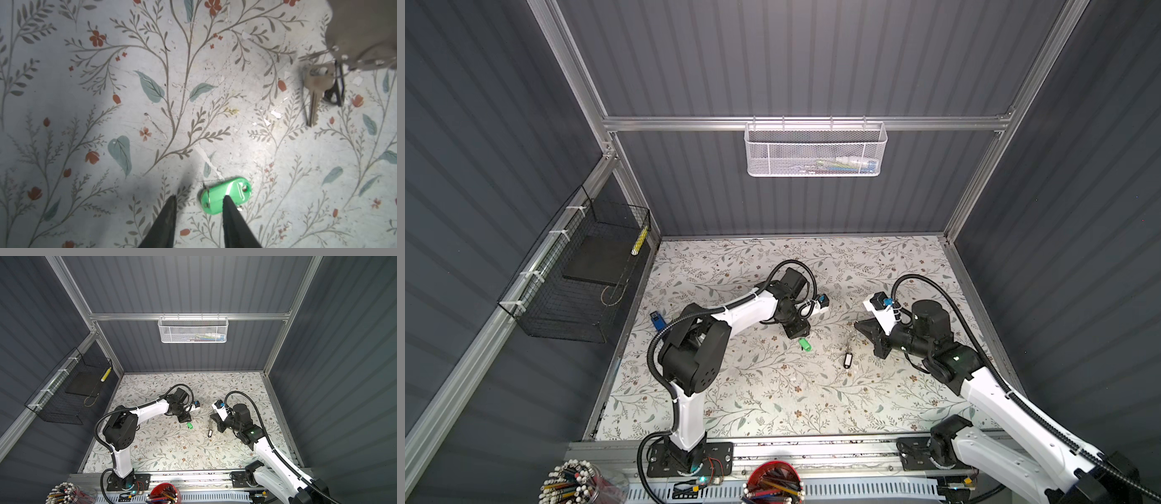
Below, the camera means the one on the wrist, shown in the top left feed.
fingertip line-up move for the silver key at (314, 92) = right by 11 centimeters; up by 5 centimeters
distance camera to the silver key at (314, 92) = 13 centimeters
